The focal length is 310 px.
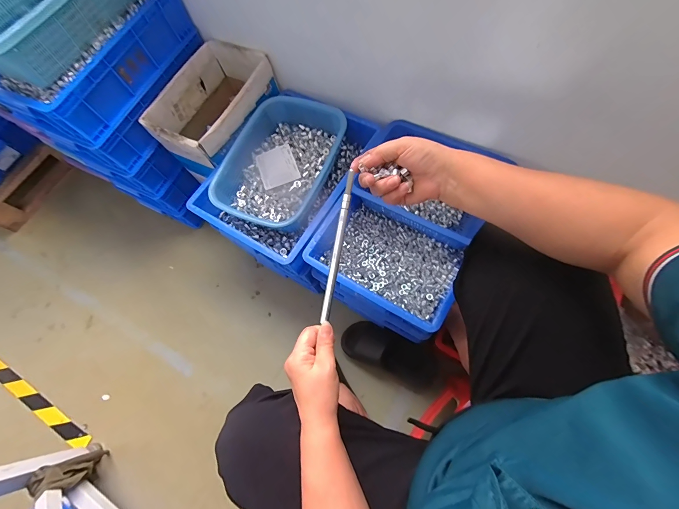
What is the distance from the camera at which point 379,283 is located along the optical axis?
0.690 m

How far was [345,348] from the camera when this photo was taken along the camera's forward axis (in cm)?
82.9

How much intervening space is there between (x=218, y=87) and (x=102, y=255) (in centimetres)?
70.5

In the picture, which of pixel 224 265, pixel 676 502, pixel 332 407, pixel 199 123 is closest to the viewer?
pixel 676 502

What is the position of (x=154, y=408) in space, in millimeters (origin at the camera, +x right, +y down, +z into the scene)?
(-501, 419, 833)

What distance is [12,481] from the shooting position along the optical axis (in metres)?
0.622

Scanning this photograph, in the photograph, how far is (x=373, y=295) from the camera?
59.7 centimetres

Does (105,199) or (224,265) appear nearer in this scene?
(224,265)

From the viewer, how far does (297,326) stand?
91.0 cm

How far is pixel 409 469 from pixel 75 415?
0.970 metres

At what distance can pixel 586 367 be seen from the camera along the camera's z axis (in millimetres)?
379

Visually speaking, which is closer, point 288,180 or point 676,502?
point 676,502

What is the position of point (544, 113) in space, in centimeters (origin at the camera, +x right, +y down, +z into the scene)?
(36.8, -25.3, 55.1)

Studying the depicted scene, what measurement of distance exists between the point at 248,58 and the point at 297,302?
67.5 centimetres

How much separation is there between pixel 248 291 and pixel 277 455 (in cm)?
63.1

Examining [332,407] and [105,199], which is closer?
[332,407]

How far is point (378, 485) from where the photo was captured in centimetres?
38.6

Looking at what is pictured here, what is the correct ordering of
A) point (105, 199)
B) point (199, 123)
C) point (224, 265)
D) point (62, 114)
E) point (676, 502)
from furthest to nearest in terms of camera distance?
point (105, 199), point (224, 265), point (199, 123), point (62, 114), point (676, 502)

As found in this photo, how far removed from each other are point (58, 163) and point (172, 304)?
81.3 centimetres

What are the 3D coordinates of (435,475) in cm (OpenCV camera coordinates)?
(11.0, 25.5, 35.4)

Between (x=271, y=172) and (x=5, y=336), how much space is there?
41.30 inches

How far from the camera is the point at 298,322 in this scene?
913 millimetres

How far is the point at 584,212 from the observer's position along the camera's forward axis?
11.96 inches
